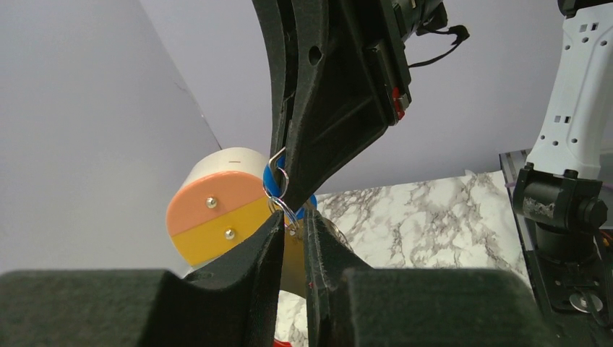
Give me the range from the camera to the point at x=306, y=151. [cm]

Approx. 17.0 centimeters

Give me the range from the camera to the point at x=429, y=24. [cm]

Approx. 22.9 centimeters

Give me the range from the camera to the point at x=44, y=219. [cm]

Approx. 57.2 centimeters

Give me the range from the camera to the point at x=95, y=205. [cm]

Approx. 65.0 centimeters

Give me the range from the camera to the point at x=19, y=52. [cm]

Approx. 57.4 centimeters

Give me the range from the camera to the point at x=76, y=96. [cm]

Approx. 64.8 centimeters

